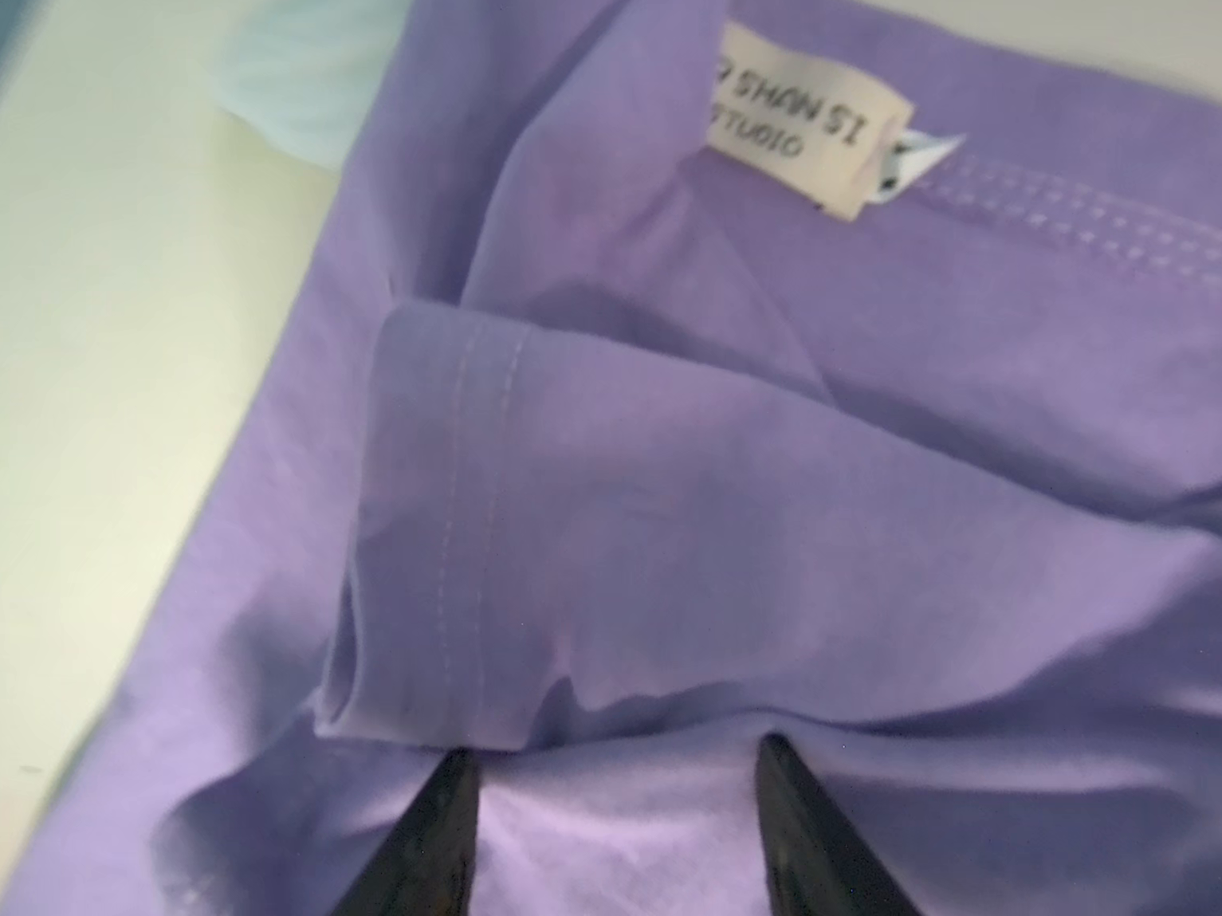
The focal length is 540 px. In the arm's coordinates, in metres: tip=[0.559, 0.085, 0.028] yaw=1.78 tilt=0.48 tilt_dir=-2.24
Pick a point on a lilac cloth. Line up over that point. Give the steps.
Lilac cloth: at (1003, 492)
Spot straight below the gripper: (622, 727)
Offset right in the image ≈ 0.061 m
Offset up in the image ≈ 0.046 m
Image right, in the arm's axes = (cos(yaw), sin(yaw)) = (cos(1.78), sin(1.78)) = (-0.208, 0.978)
Image up, in the arm's axes = (-sin(yaw), cos(yaw)) = (-0.978, -0.208)
Move = offset right × image right + offset up × image up = 0.061 × (-0.208, 0.978) + 0.046 × (-0.978, -0.208) = (-0.058, 0.050) m
New position = tip + move = (0.559, 0.085) + (-0.058, 0.050) = (0.501, 0.135) m
Distance to move = √((-0.058)² + 0.050²) = 0.077 m
Lined up already (within 0.02 m)? 0.077 ≥ 0.02, so no
